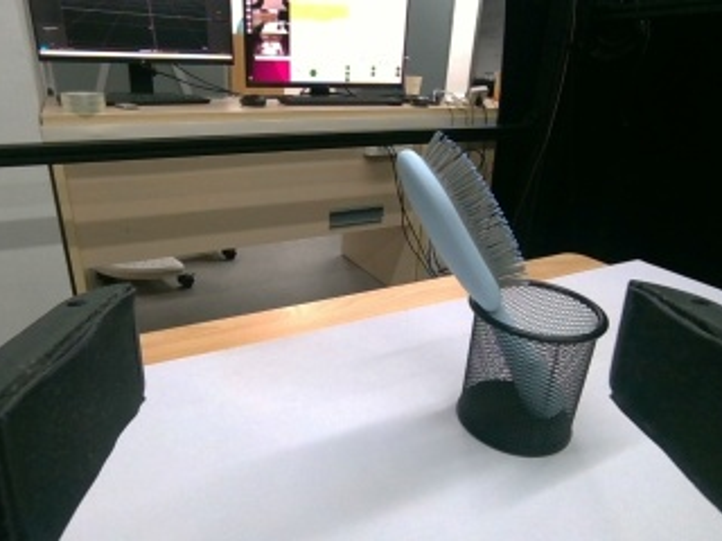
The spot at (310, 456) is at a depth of 33.4 cm.
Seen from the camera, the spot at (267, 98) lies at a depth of 171.2 cm.
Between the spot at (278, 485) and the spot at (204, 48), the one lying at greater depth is the spot at (204, 48).
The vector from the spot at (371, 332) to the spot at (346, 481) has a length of 19.5 cm.
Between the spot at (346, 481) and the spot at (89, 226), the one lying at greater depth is the spot at (89, 226).
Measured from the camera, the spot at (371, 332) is 49.5 cm away.
